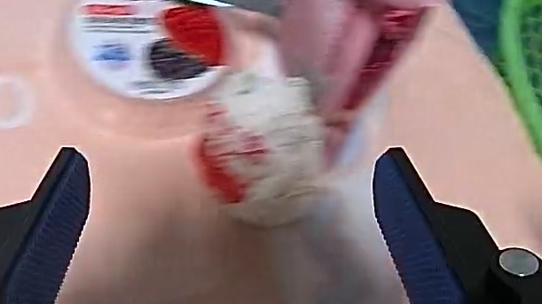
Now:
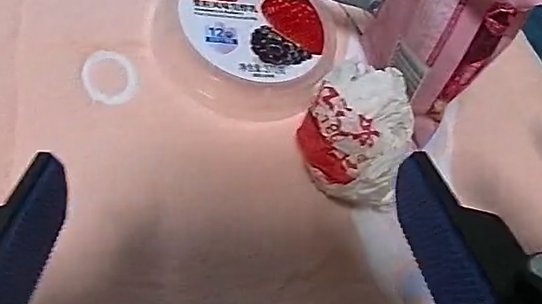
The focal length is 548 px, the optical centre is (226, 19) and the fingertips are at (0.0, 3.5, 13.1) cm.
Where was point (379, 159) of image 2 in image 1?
[273, 177]
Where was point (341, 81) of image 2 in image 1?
[231, 96]
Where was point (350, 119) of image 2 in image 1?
[239, 137]
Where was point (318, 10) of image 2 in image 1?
[222, 18]
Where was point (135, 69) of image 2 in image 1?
[32, 91]
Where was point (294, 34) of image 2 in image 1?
[194, 45]
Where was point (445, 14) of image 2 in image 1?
[336, 19]
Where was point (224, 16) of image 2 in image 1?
[119, 31]
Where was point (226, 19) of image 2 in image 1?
[121, 34]
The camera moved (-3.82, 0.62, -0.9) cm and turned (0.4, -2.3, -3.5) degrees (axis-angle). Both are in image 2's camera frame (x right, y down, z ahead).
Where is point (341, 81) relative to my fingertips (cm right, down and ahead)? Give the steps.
Match in image 1: (231, 96)
Lens distortion: small
With the camera's turn undone = (231, 96) rotated by (-0.4, 2.3, 3.5) degrees = (248, 101)
Shift in x = 248 - 341 = -93 px
Pixels from centre = 248 - 226 = 22 px
Depth = (focal length × move right - pixels from centre × move ahead) / shift = (548 × (-3.82) - 22 × (-0.9)) / (-93) = (-2093.36 - (-19.8)) / (-93) = -2073.56 / (-93) = 22.3 cm
Right of the camera = (x - centre x) × depth / focal length = (341 - 226) × 22.3 / 548 = 4.7 cm
Down from the camera = (y - centre y) × depth / focal length = (81 - 19) × 22.3 / 548 = 2.5 cm
Offset = (right, down, depth) - fingertips = (4.7, 2.5, 22.3) - (0.0, 3.5, 13.1) = (4.7, -1.0, 9.2) cm
Would closing now pinch that exact spot? no
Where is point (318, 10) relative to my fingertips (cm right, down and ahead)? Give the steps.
Match in image 1: (222, 18)
Lens distortion: small
With the camera's turn undone = (222, 18) rotated by (-0.4, 2.3, 3.5) degrees = (244, 22)
Shift in x = 244 - 318 = -74 px
Pixels from centre = 244 - 226 = 18 px
Depth = (focal length × move right - pixels from centre × move ahead) / shift = (548 × (-3.82) - 18 × (-0.9)) / (-74) = (-2093.36 - (-16.2)) / (-74) = -2077.16 / (-74) = 28.1 cm
Right of the camera = (x - centre x) × depth / focal length = (318 - 226) × 28.1 / 548 = 4.7 cm
Down from the camera = (y - centre y) × depth / focal length = (10 - 19) × 28.1 / 548 = -0.5 cm
Offset = (right, down, depth) - fingertips = (4.7, -0.5, 28.1) - (0.0, 3.5, 13.1) = (4.7, -4.0, 15.0) cm
Would closing now pinch that exact spot? no
